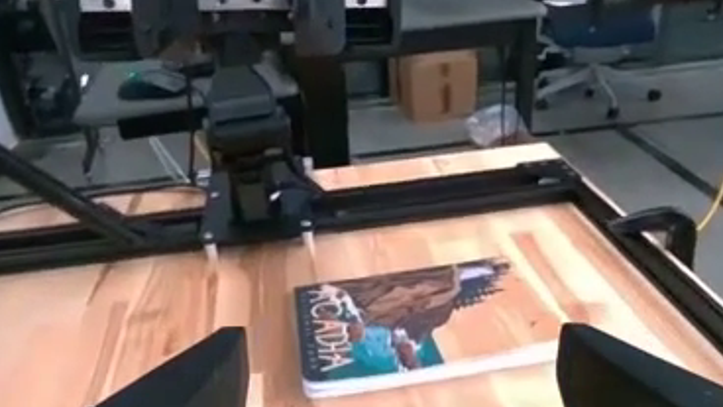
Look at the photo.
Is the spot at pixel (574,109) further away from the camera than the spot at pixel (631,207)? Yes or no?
Yes
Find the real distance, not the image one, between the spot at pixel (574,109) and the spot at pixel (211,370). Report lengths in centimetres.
350 cm
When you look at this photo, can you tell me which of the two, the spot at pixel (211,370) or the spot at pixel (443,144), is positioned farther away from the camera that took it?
The spot at pixel (443,144)
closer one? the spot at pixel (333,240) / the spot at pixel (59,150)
The spot at pixel (333,240)
